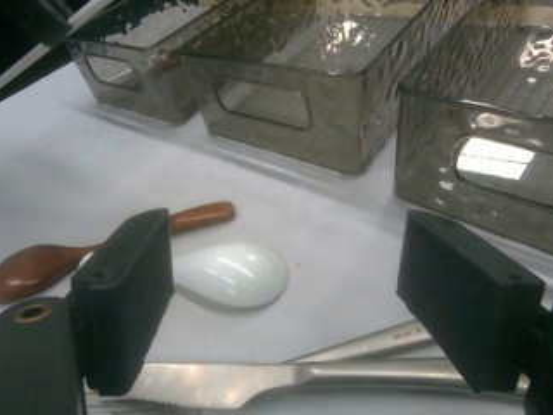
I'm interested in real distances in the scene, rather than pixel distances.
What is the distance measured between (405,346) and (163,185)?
0.207 metres

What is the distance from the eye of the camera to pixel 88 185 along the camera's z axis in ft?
1.023

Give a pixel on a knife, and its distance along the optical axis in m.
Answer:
(249, 383), 0.166 m

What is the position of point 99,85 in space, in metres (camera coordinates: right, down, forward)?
(-0.192, -0.132, 0.393)

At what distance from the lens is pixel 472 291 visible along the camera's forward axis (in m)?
0.075

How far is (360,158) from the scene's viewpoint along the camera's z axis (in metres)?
0.253

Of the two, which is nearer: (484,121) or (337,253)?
(484,121)

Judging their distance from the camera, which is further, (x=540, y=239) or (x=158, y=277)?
(x=540, y=239)

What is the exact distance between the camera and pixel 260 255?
0.760ft

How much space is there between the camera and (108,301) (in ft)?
0.216

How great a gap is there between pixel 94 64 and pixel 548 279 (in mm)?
407

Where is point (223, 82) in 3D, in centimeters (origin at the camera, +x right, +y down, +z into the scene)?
(-3.9, -9.2, 27.3)

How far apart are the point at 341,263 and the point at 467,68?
0.169 metres

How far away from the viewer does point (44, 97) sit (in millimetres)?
454

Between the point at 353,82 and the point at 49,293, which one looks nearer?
the point at 353,82

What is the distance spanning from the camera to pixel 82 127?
1.267ft

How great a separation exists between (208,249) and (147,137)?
170 millimetres

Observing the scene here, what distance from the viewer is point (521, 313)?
69 mm
